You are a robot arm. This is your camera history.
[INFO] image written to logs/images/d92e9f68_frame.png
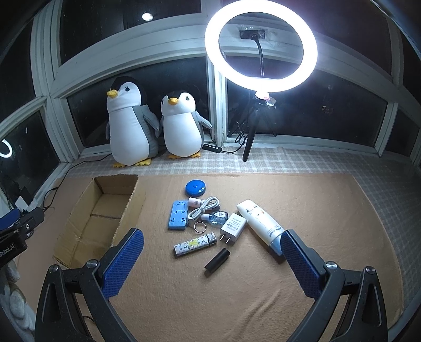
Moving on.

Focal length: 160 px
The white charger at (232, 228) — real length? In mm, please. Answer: 59
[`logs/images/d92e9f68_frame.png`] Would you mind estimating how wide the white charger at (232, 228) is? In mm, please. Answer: 36
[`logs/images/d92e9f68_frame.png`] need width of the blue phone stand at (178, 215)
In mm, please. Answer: 39
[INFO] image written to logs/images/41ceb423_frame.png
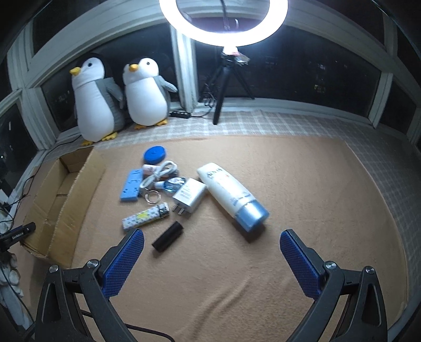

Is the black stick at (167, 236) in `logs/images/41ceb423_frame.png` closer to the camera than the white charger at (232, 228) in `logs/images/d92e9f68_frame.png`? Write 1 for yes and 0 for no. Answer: 1
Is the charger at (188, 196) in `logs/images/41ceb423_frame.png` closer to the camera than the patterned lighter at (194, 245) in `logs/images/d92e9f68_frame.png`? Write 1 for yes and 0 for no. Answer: 1
